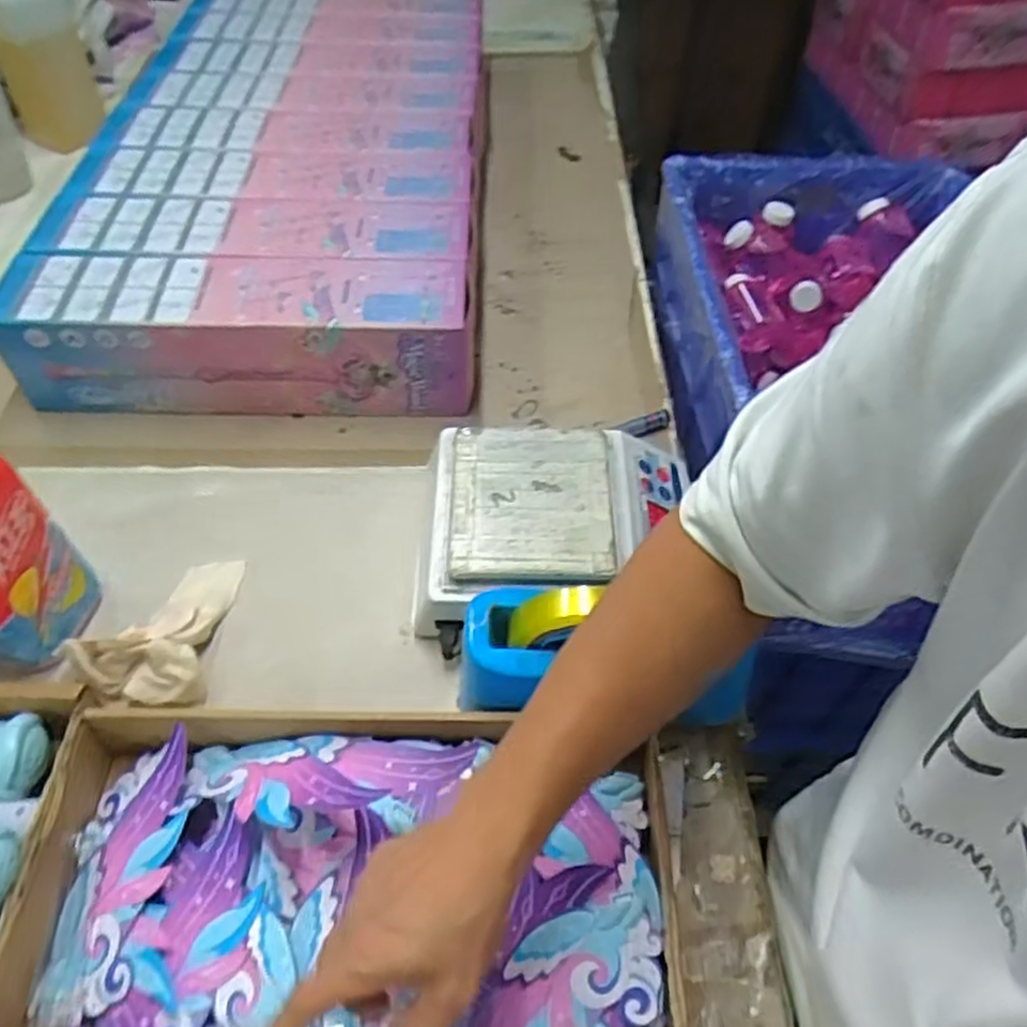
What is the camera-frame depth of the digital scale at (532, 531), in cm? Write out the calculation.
Opposite edges: (432, 496), (681, 496)
Real span across the line of sight ≈ 20.6 cm
Apparent span = 681 − 432 = 249 px
Focal length ≈ 780 px
Distance = focal length × real span ÷ apparent span = 780 × 20.6 ÷ 249 = 64.5 cm
